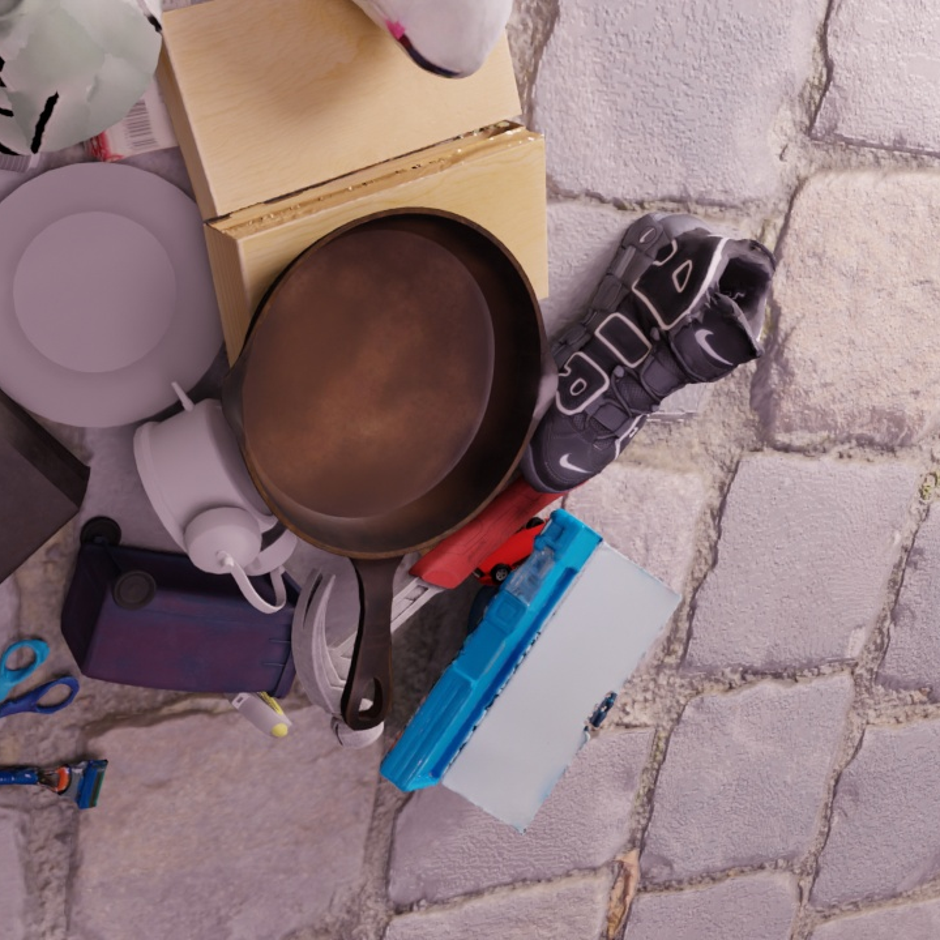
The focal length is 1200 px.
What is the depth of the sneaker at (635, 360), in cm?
89.1
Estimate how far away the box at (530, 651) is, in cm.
95.5
